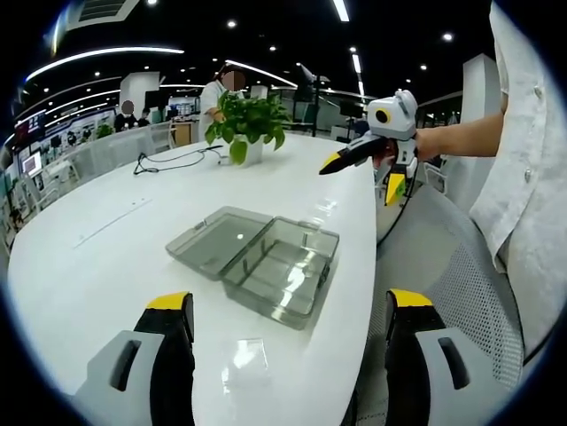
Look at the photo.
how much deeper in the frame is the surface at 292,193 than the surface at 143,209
Around 15.8 cm, I think.
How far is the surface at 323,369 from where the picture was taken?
I'd say 14.8 cm.
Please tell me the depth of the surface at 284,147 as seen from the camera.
113.7 cm or so.
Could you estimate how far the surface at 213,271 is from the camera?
The surface at 213,271 sits about 22.5 cm away.
